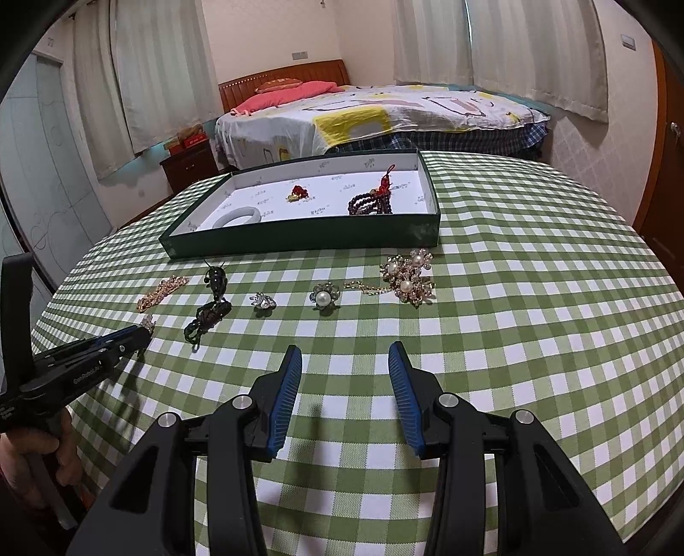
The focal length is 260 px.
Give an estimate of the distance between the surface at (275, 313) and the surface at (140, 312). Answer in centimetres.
Roughly 17.8 centimetres
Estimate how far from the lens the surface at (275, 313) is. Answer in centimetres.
Roughly 20.0 centimetres
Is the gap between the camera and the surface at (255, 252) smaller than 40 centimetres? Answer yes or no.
Yes
